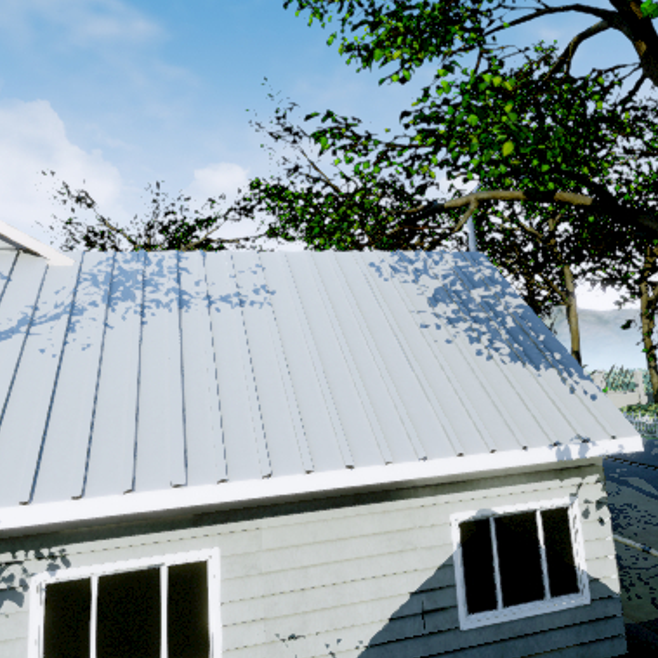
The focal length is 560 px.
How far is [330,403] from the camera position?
7570 mm

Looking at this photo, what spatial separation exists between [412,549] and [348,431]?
5.69 feet

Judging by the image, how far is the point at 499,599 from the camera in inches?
311

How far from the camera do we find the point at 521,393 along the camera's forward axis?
27.3ft

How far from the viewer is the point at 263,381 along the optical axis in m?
7.76

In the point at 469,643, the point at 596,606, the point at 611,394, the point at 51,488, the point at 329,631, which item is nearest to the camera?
the point at 51,488

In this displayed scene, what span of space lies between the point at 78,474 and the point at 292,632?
10.3 feet

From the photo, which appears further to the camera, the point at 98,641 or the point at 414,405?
the point at 414,405

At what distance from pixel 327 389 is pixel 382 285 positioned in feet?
9.71

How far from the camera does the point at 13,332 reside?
7707 millimetres

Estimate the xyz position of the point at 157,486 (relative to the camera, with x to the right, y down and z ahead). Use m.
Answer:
(-1.88, 1.68, 6.30)

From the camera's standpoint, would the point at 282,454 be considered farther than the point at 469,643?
No

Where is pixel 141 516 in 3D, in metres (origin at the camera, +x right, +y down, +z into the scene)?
(-2.15, 2.10, 6.66)

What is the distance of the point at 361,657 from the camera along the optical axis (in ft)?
24.0

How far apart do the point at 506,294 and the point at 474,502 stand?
13.6 feet

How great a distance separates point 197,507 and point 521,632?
15.1 feet

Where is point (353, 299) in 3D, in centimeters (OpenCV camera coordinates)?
(41, -54, 947)

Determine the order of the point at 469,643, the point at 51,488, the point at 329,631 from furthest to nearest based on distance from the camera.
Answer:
1. the point at 469,643
2. the point at 329,631
3. the point at 51,488

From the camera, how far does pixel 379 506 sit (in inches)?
294

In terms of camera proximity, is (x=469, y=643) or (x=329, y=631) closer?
(x=329, y=631)

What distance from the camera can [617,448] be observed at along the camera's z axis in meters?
7.98

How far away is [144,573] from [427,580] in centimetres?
350

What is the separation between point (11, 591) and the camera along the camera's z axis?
20.6ft
